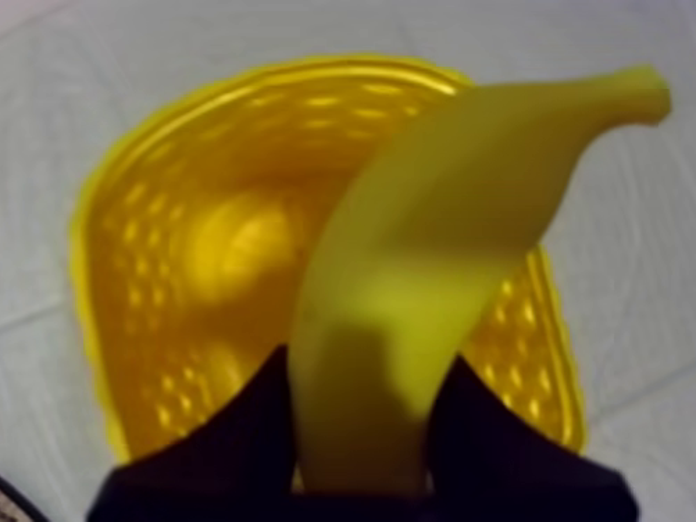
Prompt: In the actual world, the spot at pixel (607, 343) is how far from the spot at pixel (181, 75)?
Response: 311mm or so.

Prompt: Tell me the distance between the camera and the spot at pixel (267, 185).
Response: It's 296mm away.

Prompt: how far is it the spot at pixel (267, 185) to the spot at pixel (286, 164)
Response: Best guess: 18mm.

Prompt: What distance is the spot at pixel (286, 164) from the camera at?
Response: The spot at pixel (286, 164) sits about 285mm away.

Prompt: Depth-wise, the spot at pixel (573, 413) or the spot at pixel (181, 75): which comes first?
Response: Looks like the spot at pixel (573, 413).

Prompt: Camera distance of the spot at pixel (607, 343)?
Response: Depth: 305mm.

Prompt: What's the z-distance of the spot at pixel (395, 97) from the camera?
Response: It's 230mm away.

